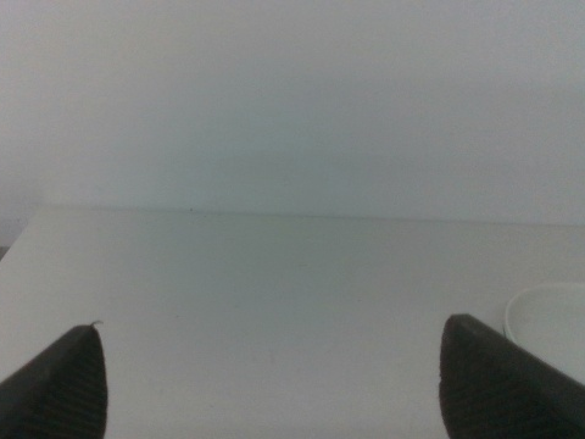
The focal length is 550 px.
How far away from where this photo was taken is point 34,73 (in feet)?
1.829

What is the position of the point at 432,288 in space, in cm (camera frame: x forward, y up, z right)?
(55.1, -6.7, 13.6)

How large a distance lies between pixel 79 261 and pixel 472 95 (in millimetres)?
460

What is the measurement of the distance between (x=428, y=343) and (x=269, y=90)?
0.308 metres

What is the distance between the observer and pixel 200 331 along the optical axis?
0.447m

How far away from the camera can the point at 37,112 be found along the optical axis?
22.67 inches

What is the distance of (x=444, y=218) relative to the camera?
0.706m

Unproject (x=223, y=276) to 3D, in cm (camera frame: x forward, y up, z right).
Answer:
(53.0, -5.5, -6.7)

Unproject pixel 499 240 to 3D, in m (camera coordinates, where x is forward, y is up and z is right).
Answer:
(0.669, -0.025, 0.241)

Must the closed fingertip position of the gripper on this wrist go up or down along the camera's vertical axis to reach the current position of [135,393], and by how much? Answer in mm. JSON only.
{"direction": "down", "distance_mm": 89}

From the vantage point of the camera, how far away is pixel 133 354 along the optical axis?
0.414 meters

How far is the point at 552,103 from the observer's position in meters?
0.654

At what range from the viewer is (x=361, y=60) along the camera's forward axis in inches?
23.62

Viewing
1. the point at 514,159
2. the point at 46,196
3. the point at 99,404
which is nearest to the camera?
the point at 99,404

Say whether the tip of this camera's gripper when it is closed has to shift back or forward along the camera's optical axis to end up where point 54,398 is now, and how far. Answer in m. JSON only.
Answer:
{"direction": "back", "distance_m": 0.029}

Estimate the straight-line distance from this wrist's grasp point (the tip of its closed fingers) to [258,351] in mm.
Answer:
320

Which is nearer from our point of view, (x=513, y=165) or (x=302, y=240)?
(x=302, y=240)

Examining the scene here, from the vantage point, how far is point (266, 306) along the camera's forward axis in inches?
19.29

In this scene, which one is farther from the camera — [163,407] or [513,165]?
[513,165]

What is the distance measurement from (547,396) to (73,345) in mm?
81

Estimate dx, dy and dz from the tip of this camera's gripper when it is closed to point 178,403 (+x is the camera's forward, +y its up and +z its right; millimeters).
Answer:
(254, -94, -73)

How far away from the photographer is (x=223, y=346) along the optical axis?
1.418 ft

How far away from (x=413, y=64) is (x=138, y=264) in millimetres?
362

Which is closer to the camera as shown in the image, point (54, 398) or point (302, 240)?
point (54, 398)

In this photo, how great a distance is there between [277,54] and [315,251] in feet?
0.699

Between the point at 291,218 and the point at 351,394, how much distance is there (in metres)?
0.302

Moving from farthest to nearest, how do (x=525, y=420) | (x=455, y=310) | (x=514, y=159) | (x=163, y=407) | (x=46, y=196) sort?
(x=514, y=159) > (x=46, y=196) > (x=455, y=310) > (x=163, y=407) > (x=525, y=420)
